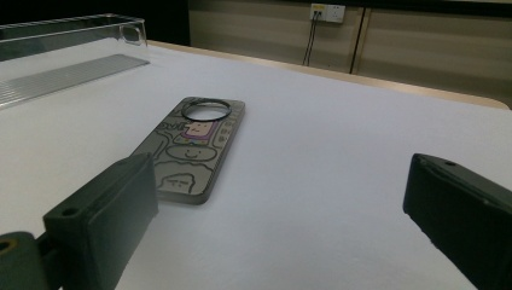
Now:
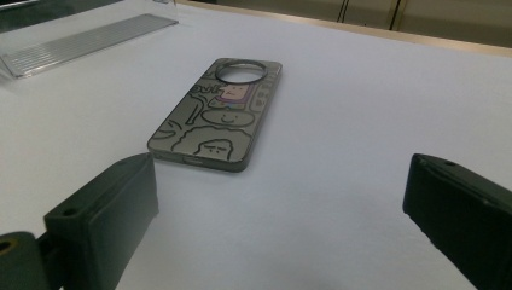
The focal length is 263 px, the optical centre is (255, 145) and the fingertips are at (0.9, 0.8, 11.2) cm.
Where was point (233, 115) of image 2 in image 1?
[196, 150]
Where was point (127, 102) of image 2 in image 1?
[93, 138]
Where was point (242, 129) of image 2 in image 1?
[204, 164]
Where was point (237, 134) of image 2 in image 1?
[199, 168]
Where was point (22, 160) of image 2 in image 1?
out of view
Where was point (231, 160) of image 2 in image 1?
[192, 193]
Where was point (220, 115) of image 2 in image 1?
[184, 150]
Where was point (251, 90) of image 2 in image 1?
[215, 126]
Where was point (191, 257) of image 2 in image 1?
out of view
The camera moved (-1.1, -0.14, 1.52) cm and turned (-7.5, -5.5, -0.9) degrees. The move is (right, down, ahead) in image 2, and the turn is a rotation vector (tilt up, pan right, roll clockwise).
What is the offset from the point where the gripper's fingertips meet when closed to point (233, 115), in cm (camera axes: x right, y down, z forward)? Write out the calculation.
In image 1: (196, 150)
Lens distortion: small
With the camera's turn undone = (196, 150) rotated by (7.5, 5.5, 0.9) degrees = (222, 115)
Parallax in x = 222 − 233 = -11 px
Pixels from centre = 222 − 255 = -33 px
Depth = (focal length × move right − pixels from centre × move ahead) ÷ parallax = (263 × (-1.1) − (-33) × 1.52) ÷ (-11) = (-289.3 − (-50.16)) ÷ (-11) = -239.14 ÷ (-11) = 21.7 cm
Right of the camera = (x − centre x) × depth ÷ focal length = (233 − 255) × 21.7 ÷ 263 = -1.8 cm
Down from the camera = (y − centre y) × depth ÷ focal length = (115 − 145) × 21.7 ÷ 263 = -2.5 cm
Offset = (right, down, depth) − fingertips = (-1.8, -2.5, 21.7) − (0.9, 0.8, 11.2) = (-2.7, -3.3, 10.5) cm
Is that point where the fingertips would close? no
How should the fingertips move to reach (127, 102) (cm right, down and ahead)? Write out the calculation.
In image 1: (93, 138)
Lens distortion: small
With the camera's turn undone = (93, 138) rotated by (7.5, 5.5, 0.9) degrees = (125, 102)
Parallax in x = 125 − 127 = -2 px, too small to triangulate
Depth by eye ≈ 26.4 cm
Right of the camera = (x − centre x) × depth ÷ focal length = (127 − 255) × 26.4 ÷ 263 = -12.8 cm
Down from the camera = (y − centre y) × depth ÷ focal length = (102 − 145) × 26.4 ÷ 263 = -4.3 cm
Offset = (right, down, depth) − fingertips = (-12.8, -4.3, 26.4) − (0.9, 0.8, 11.2) = (-13.7, -5.1, 15.2) cm
Is that point where the fingertips would close? no
